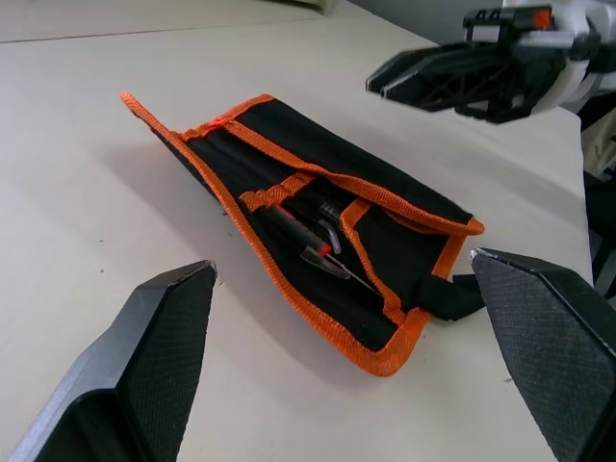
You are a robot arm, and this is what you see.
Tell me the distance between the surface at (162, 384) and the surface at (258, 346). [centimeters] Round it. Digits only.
8
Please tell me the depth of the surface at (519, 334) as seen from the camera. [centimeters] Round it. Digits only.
8
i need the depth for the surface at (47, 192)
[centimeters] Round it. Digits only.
17
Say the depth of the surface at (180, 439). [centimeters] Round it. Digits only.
7
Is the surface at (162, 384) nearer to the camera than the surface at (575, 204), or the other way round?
surface at (162, 384)
